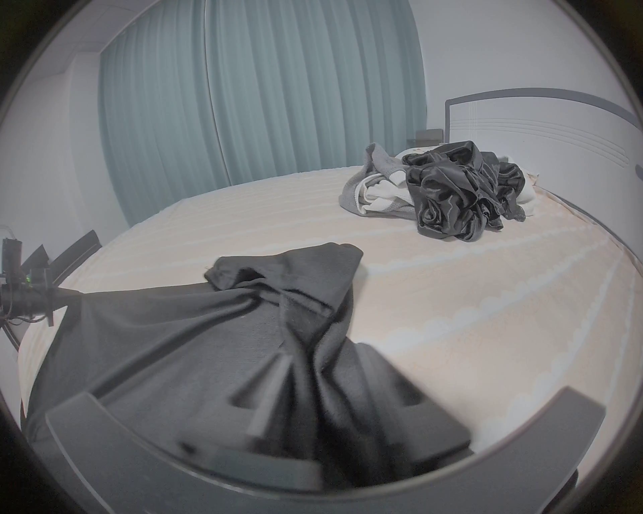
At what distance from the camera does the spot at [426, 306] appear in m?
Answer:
~0.120 m
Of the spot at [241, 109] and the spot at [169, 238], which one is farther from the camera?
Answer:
the spot at [241, 109]
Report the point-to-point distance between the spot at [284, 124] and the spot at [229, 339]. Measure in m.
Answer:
~1.463 m
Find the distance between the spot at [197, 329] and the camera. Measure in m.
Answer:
~0.142 m
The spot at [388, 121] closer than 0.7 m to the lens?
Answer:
no
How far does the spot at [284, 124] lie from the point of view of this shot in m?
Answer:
~1.105 m
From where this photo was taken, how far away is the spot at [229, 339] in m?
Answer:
~0.137 m
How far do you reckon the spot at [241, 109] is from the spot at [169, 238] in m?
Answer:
~1.295 m
